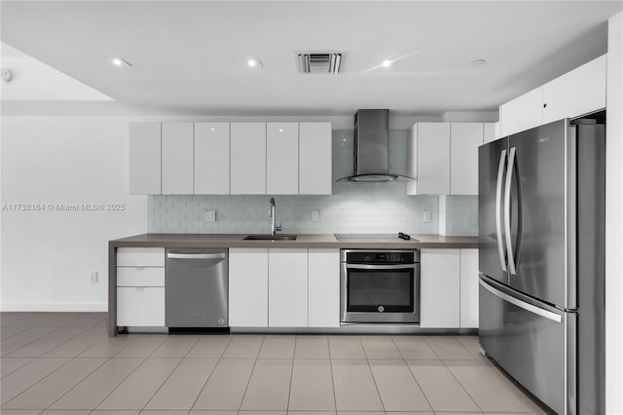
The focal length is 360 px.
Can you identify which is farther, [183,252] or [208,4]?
[183,252]

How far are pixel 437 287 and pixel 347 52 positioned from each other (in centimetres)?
232

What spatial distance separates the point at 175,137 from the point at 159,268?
138 cm

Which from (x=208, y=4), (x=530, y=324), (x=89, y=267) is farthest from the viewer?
(x=89, y=267)

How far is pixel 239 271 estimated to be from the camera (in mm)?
3520

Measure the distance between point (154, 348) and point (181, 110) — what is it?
2489mm

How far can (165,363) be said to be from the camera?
2.88 m

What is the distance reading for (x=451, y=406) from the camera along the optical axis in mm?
2275

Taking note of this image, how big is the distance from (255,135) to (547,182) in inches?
107

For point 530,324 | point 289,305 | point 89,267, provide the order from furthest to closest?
point 89,267, point 289,305, point 530,324

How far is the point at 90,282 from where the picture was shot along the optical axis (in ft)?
13.8

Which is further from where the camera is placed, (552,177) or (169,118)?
(169,118)

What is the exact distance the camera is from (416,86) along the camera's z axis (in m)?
3.23

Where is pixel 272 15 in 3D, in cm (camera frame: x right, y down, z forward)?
(-22, -107, 203)

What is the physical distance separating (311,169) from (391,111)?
1.15 metres

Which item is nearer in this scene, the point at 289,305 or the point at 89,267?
the point at 289,305

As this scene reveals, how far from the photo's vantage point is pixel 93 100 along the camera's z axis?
405cm

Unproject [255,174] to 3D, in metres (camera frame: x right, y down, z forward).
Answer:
(-0.60, -0.35, 3.88)

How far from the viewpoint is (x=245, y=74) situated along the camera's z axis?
2.94 m

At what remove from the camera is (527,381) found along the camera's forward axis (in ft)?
7.64

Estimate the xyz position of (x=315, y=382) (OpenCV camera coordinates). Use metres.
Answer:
(0.03, 1.24, 2.58)

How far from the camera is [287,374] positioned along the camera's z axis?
270 centimetres

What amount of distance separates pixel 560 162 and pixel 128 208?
13.7ft
